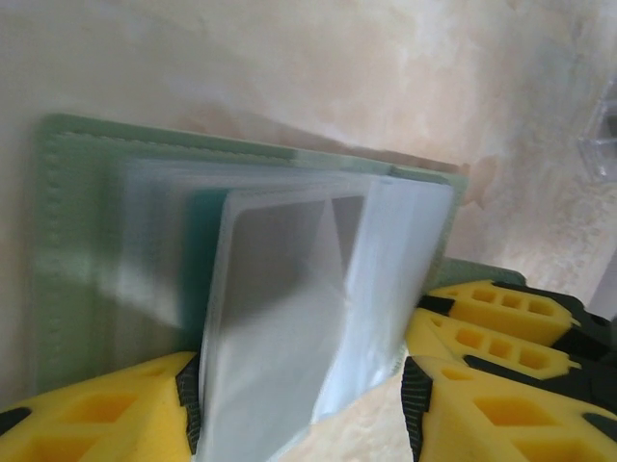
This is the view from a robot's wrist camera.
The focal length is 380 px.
### Tell me the distance from the camera to pixel (415, 264). [meters]
0.161 meters

### Tell me the distance from the camera to pixel (258, 57). [meters]
0.089 meters

### Tell me the distance from the camera to pixel (113, 145). [meters]
0.074 meters

### Tell me the distance from the camera to pixel (57, 146). [meters]
0.069 meters

### Tell me the distance from the camera to pixel (531, 106). [meters]
0.200 meters

### Tell me the distance from the camera to pixel (557, 185). [meters]
0.277 meters

### what depth is pixel (76, 307) at
[meters]
0.080 meters

